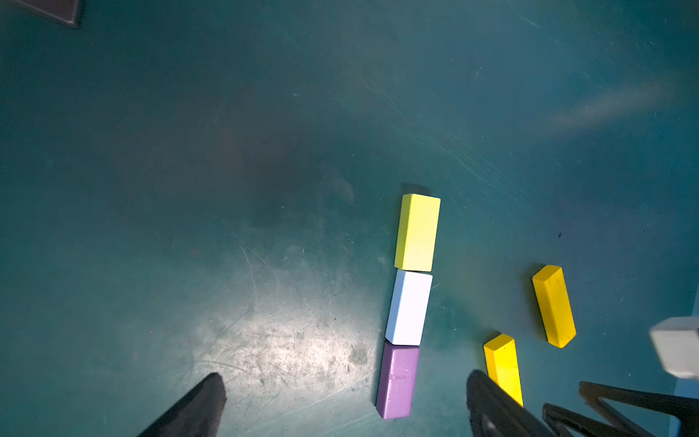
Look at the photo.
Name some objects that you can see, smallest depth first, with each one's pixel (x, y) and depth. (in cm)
lime yellow block: [419, 215]; 20.0 cm
white block: [407, 315]; 20.7 cm
purple block: [399, 369]; 21.1 cm
lime yellow block: [502, 365]; 25.5 cm
lime yellow block: [549, 283]; 26.4 cm

